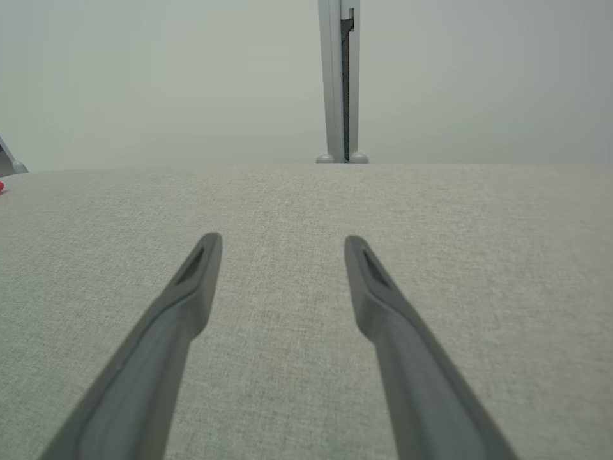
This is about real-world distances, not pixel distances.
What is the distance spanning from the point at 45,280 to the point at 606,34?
788mm

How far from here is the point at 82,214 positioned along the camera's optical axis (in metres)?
0.329

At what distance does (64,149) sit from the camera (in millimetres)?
820

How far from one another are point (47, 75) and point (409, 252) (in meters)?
0.922

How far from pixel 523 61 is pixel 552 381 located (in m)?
0.551

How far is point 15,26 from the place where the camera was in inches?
24.79

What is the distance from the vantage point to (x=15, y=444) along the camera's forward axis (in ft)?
0.485

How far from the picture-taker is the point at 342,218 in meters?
0.275

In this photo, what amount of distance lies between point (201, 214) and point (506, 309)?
257mm

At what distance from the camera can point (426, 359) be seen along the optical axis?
0.224 feet

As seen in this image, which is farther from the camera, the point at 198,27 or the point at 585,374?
the point at 198,27

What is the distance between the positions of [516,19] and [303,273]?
54.9cm

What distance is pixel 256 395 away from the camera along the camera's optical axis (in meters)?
0.160

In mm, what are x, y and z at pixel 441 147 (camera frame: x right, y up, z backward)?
(264, 163, -625)

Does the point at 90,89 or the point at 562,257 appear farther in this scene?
the point at 90,89

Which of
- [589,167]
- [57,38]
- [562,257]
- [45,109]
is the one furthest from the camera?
[45,109]

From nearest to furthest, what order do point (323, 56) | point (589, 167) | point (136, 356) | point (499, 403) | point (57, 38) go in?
1. point (136, 356)
2. point (499, 403)
3. point (589, 167)
4. point (323, 56)
5. point (57, 38)

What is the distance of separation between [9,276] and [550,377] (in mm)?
394

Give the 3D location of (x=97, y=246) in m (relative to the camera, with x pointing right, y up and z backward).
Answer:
(-0.194, -0.015, -0.275)

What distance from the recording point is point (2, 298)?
0.752 ft

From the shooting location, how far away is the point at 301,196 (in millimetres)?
316

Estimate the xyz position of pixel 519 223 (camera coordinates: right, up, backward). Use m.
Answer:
(0.167, 0.005, -0.252)

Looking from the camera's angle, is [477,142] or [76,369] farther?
[477,142]
